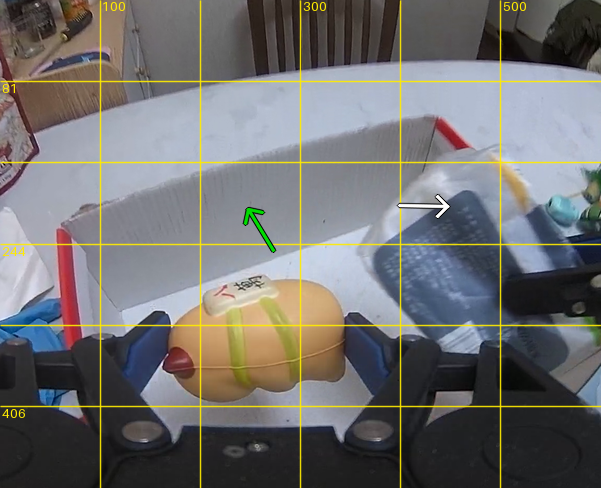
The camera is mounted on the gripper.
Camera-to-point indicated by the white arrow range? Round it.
Its depth is about 15 centimeters.

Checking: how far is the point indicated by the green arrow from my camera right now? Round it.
It's about 27 centimeters away.

